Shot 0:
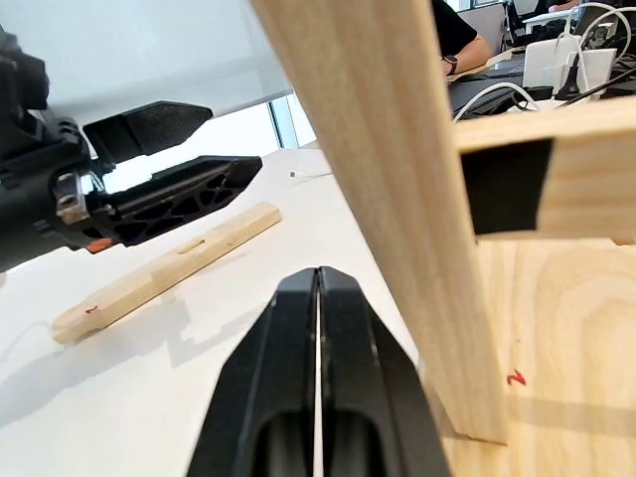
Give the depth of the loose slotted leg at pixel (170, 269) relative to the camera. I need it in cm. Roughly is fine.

30 centimetres.

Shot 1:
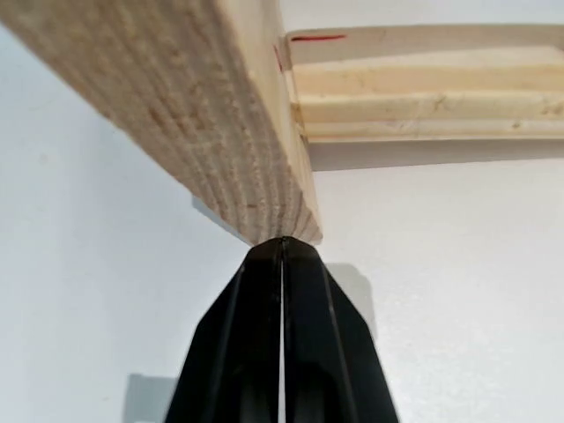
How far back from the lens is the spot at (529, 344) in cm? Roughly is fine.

9 centimetres.

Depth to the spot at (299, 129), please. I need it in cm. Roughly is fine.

11 centimetres.

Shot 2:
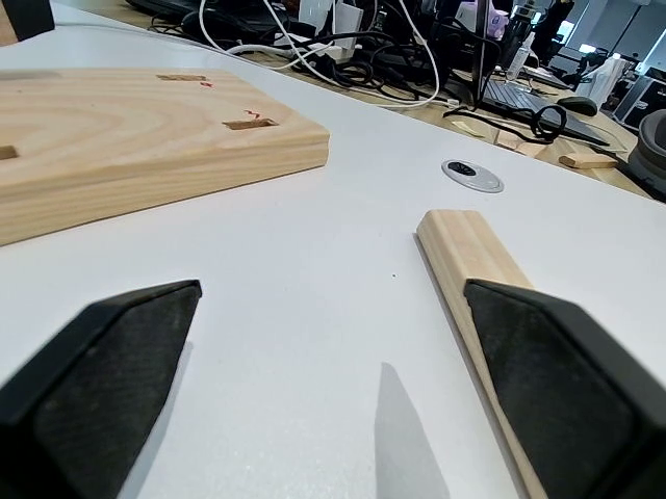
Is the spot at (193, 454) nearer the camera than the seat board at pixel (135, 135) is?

Yes.

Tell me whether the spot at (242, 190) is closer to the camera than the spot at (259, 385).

No.

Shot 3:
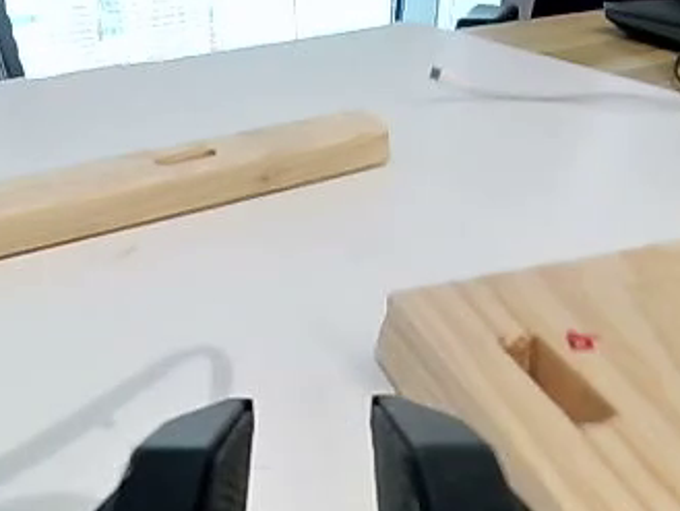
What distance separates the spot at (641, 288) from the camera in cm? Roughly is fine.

20 centimetres.

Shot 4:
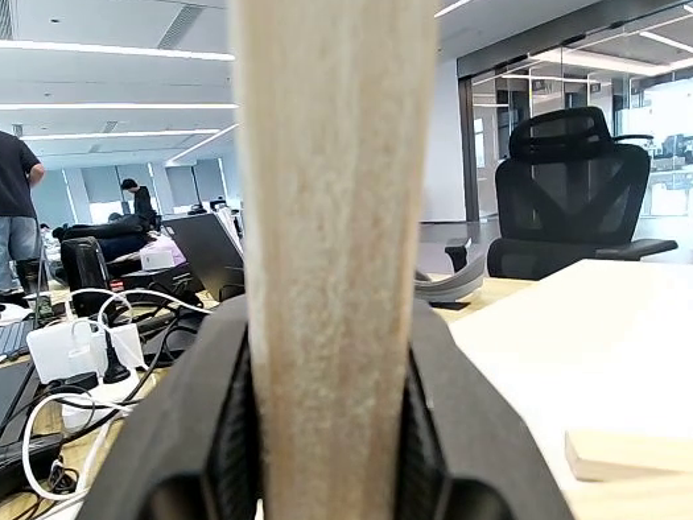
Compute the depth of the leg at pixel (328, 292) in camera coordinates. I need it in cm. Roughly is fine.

6 centimetres.

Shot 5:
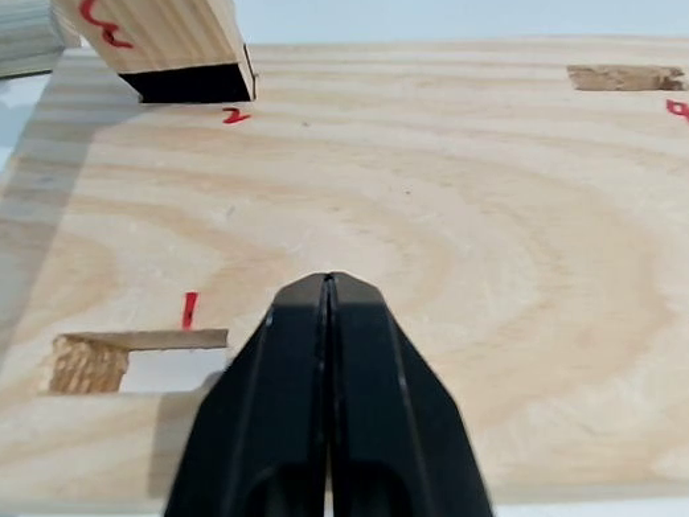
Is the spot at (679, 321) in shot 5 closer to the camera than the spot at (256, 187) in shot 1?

No.

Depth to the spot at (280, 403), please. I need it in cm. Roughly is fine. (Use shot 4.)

6 centimetres.

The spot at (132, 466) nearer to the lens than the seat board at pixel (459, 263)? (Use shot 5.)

Yes.

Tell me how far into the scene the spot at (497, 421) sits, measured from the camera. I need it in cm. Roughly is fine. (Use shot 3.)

15 centimetres.

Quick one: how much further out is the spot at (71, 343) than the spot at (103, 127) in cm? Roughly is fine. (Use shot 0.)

8 centimetres.

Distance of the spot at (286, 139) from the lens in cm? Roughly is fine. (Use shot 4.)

5 centimetres.

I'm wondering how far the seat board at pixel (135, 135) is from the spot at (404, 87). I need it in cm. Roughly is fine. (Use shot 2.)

49 centimetres.

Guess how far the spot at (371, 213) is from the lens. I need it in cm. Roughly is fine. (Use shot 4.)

5 centimetres.

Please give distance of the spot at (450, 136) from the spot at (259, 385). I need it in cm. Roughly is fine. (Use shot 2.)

36 centimetres.

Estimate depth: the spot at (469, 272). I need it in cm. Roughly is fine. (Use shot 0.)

7 centimetres.

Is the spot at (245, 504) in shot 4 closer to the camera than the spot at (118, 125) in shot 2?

Yes.

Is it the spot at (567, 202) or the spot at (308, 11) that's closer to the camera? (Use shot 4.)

The spot at (308, 11).

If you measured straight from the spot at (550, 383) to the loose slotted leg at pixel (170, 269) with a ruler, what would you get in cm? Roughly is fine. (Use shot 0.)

30 centimetres.

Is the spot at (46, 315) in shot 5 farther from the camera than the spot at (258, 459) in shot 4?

Yes.

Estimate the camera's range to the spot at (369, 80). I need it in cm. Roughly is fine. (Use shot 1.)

10 centimetres.

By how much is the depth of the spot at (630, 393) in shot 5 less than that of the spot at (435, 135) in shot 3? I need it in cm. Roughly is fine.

31 centimetres.

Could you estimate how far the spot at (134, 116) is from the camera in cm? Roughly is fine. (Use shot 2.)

18 centimetres.

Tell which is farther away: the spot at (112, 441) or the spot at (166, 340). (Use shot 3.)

The spot at (166, 340).

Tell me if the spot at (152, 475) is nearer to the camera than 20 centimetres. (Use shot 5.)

Yes.

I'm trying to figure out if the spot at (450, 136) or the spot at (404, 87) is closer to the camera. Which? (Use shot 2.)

The spot at (450, 136).

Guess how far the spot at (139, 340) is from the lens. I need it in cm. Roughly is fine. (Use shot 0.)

25 centimetres.

